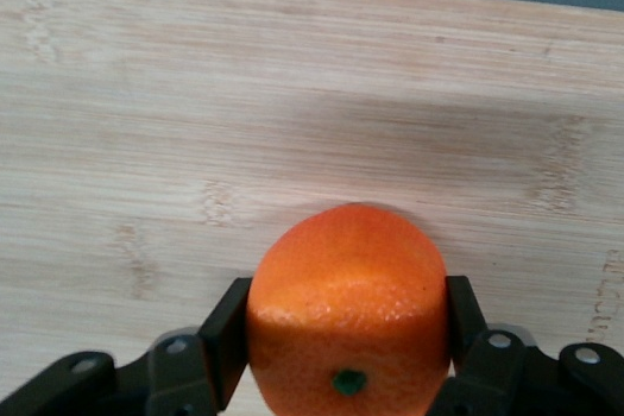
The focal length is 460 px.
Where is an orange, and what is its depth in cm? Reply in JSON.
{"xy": [347, 321], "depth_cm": 12.6}
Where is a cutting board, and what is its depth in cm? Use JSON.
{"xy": [186, 111], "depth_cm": 16.2}
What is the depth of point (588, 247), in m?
0.174
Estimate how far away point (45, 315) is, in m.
0.192
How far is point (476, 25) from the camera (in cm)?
15.0
